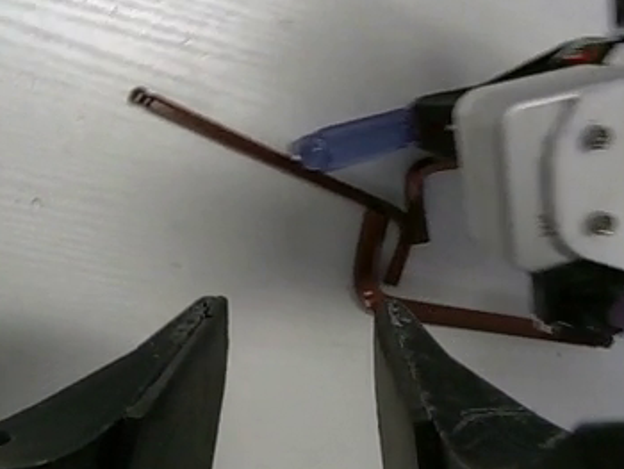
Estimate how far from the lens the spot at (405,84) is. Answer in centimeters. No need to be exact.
approximately 32 centimeters
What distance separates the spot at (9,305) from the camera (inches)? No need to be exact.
approximately 10 inches
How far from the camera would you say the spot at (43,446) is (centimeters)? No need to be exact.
approximately 7 centimeters
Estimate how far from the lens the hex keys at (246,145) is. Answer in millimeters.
approximately 292 millimeters
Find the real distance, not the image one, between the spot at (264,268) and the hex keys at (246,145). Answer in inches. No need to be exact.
approximately 2 inches
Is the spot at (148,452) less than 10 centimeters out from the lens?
yes
